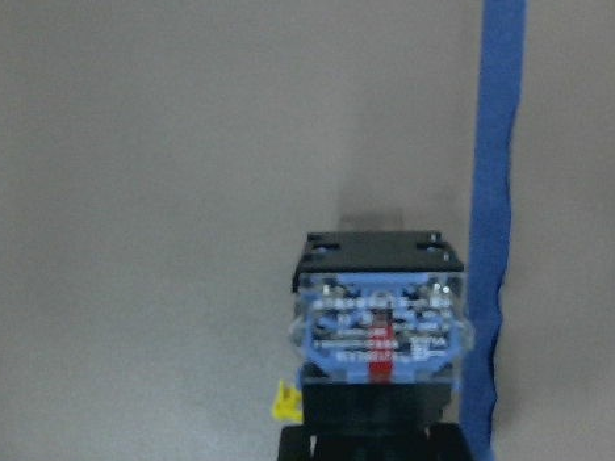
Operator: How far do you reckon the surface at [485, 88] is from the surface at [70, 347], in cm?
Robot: 13.6
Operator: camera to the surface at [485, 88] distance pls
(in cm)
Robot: 14.8
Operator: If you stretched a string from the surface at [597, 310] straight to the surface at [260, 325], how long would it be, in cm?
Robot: 8.7
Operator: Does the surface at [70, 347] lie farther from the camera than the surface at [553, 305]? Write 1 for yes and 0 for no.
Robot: 1
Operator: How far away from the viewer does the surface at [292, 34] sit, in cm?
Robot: 15.6
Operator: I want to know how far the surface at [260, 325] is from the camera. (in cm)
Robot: 16.7
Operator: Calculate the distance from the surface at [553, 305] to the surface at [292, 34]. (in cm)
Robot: 9.5
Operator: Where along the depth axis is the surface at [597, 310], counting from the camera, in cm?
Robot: 14.9
